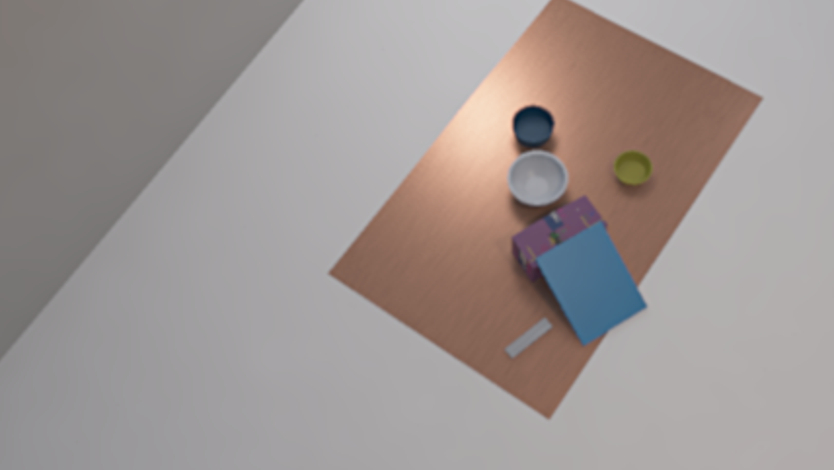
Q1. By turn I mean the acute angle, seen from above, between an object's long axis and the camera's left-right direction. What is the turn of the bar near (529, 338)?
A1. 37 degrees

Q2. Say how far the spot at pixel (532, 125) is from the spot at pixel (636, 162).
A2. 16.9 centimeters

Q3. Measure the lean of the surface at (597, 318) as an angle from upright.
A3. 65 degrees

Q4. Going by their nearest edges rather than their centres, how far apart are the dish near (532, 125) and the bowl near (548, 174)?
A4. 1.9 centimeters

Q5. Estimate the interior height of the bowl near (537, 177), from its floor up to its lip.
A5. 2.7 centimeters

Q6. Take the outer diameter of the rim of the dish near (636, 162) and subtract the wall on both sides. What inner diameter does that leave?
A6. 5.3 centimeters

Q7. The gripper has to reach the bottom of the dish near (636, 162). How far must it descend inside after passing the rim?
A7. 1.6 centimeters

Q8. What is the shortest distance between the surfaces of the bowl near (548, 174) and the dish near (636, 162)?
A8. 7.2 centimeters

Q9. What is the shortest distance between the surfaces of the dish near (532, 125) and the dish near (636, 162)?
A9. 10.3 centimeters

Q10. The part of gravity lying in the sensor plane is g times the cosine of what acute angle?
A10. 64 degrees

